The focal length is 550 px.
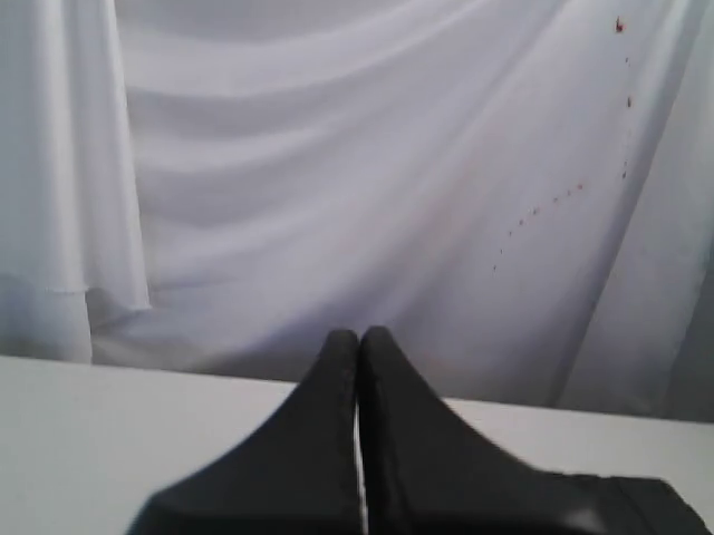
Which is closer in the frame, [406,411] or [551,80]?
[406,411]

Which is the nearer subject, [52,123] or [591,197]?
[52,123]

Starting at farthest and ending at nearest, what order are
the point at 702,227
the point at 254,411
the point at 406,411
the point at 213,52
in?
1. the point at 702,227
2. the point at 213,52
3. the point at 254,411
4. the point at 406,411

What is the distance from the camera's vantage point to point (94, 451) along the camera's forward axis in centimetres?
58.6

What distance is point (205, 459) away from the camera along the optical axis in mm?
594

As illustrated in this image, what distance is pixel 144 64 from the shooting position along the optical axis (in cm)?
74.5

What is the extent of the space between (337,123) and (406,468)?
76.5 cm

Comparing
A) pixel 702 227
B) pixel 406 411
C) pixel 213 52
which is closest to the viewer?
pixel 406 411

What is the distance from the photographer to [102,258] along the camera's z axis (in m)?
0.841

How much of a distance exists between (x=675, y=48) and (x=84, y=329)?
96.4 cm

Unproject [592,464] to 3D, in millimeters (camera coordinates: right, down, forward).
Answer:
(287, 267, 669)

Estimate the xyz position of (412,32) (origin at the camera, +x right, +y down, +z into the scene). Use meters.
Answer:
(0.078, -0.289, 0.758)

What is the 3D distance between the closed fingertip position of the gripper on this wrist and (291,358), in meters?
0.822

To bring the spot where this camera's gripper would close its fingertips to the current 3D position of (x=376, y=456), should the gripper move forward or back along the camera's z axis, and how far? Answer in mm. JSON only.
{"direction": "back", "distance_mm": 37}

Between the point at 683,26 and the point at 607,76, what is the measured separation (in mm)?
117

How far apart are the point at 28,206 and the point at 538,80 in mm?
742

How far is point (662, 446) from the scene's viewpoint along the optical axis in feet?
2.376

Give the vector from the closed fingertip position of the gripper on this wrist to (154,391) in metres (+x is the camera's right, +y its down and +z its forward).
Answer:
(-0.257, 0.158, 0.584)

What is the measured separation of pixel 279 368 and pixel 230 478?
0.887m

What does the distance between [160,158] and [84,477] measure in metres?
0.437

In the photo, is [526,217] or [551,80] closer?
[551,80]

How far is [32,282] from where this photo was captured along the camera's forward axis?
81.6 centimetres

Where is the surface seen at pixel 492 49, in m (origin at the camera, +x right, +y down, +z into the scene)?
(0.194, -0.273, 0.781)

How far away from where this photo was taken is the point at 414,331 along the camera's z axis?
93.8cm

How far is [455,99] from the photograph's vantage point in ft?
2.636

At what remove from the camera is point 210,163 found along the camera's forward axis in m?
0.810

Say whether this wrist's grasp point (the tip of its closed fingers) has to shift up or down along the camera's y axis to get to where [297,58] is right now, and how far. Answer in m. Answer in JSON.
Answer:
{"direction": "up", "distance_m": 0.285}
